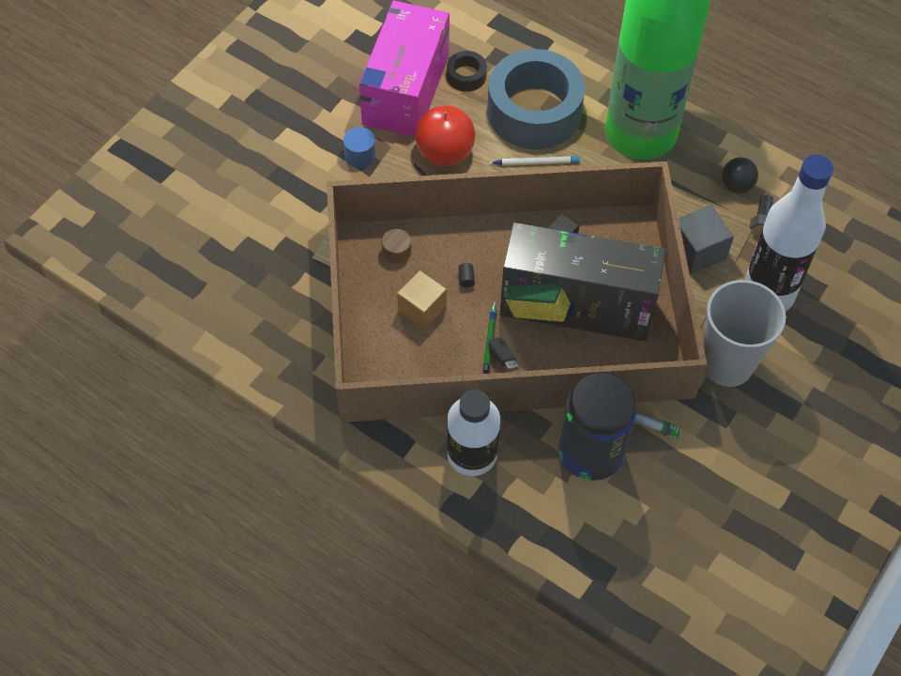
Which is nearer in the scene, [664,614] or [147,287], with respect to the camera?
[664,614]

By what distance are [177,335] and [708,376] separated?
58.0 cm

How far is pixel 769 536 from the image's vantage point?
1411 millimetres

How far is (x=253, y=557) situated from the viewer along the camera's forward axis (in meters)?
2.188

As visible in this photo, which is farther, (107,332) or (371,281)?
(107,332)

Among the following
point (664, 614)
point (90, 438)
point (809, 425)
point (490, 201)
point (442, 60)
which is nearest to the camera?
point (664, 614)

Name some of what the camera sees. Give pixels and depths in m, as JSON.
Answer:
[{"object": "box", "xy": [587, 278], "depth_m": 1.441}]

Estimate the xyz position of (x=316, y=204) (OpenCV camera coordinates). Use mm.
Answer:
(-155, -155, 1611)

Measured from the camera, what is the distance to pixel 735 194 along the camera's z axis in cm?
162.4

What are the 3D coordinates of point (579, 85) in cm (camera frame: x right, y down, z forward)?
(15.2, -29.7, 163.9)

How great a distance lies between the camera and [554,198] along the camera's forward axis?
158.4 centimetres

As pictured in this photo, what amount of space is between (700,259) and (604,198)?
5.26 inches

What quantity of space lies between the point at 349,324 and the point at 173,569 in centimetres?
82.0

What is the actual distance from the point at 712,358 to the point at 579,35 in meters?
1.422

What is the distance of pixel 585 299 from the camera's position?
57.85 inches

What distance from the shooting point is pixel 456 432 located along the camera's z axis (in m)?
1.374

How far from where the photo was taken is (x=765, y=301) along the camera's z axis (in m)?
1.444

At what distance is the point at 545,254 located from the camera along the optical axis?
145.5 centimetres
